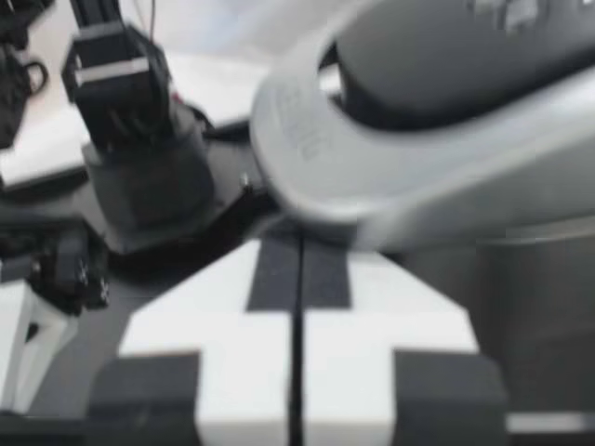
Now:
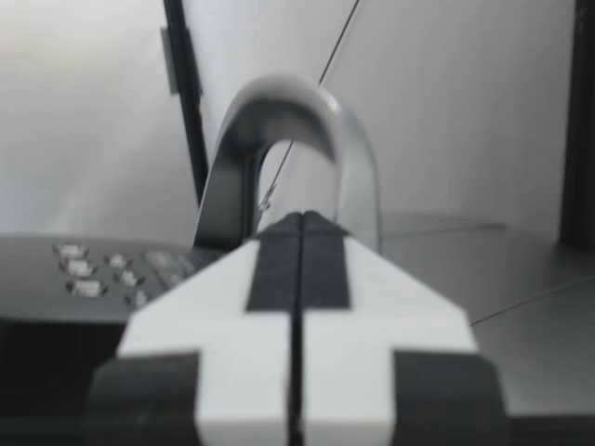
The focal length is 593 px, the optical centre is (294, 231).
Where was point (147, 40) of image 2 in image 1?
out of view
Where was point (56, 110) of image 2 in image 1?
out of view
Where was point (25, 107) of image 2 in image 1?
out of view
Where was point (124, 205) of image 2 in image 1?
out of view
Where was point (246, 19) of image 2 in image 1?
out of view
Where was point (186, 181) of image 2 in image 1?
out of view
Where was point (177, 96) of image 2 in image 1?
out of view
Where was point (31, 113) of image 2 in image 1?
out of view
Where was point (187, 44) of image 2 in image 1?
out of view
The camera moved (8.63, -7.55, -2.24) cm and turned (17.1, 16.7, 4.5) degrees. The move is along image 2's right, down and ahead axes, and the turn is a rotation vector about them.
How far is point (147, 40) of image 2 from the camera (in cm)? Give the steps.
In image 1: out of view, so can't triangulate
Depth by eye ≈ 82.0 cm
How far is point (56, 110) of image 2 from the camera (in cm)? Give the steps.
In image 1: out of view, so can't triangulate
Depth by eye ≈ 84.0 cm
